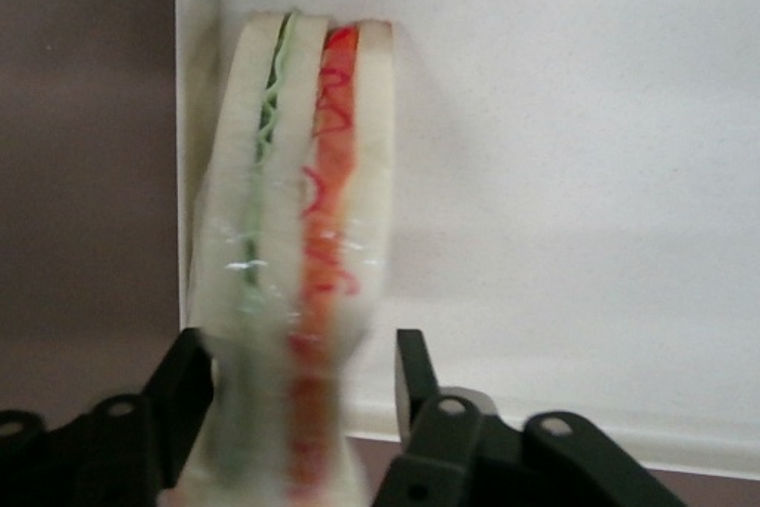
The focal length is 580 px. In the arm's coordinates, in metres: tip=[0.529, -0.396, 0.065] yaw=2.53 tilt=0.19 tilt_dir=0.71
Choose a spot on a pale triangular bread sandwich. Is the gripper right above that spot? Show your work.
Pale triangular bread sandwich: pixel (292, 254)
Going straight down, the gripper lands at: (305, 354)
Offset right in the image: about 0.000 m
Offset up in the image: about 0.040 m
Image right, in the arm's axes = (cos(yaw), sin(yaw)) = (cos(2.53), sin(2.53)) = (-0.819, 0.574)
Image up, in the arm's axes = (-sin(yaw), cos(yaw)) = (-0.574, -0.819)
Move = offset right * image right + offset up * image up = 0.000 * (-0.819, 0.574) + 0.040 * (-0.574, -0.819) = (-0.023, -0.033) m
Target = tip + move = (0.529, -0.396) + (-0.023, -0.033) = (0.506, -0.429) m
Length of the move = sqrt((-0.023)^2 + (-0.033)^2) = 0.040 m
Lined up (within 0.02 m)? 0.040 >= 0.02, so no
